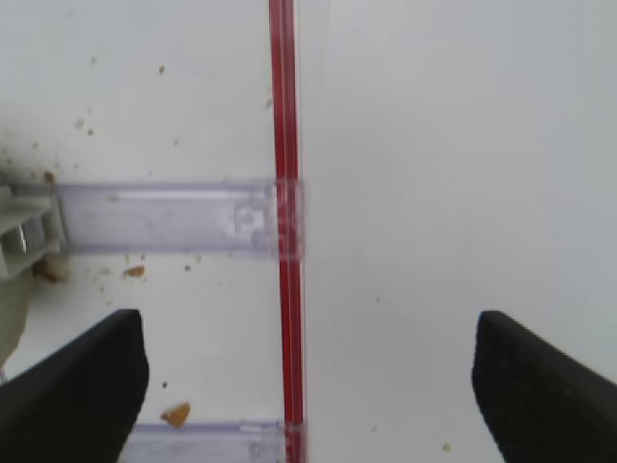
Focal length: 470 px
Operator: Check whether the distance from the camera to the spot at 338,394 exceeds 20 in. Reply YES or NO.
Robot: NO
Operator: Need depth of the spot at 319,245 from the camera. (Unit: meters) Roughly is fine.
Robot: I'd estimate 0.23 m.
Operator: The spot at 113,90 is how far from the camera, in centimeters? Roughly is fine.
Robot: The spot at 113,90 sits about 21 cm away.
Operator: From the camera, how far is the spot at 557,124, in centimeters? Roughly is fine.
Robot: Around 21 cm.
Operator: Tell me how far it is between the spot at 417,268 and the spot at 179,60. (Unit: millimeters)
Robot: They're about 147 mm apart.
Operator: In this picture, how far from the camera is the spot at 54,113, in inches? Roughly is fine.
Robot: Somewhere near 8 in.
